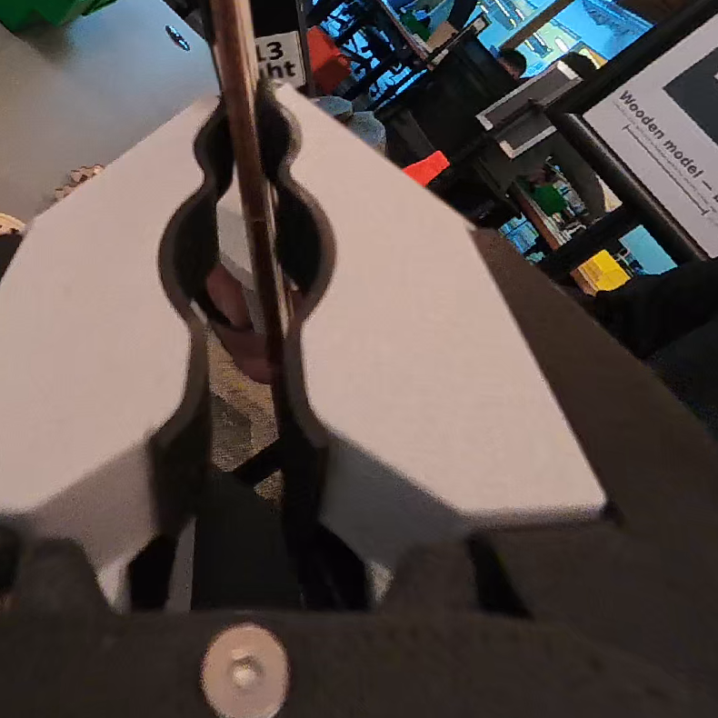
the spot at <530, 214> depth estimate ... 2701 millimeters
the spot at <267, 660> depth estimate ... 58 millimeters
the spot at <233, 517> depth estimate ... 363 millimeters
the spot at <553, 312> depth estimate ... 88 millimeters
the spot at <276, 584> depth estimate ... 363 millimeters
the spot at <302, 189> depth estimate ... 99 millimeters
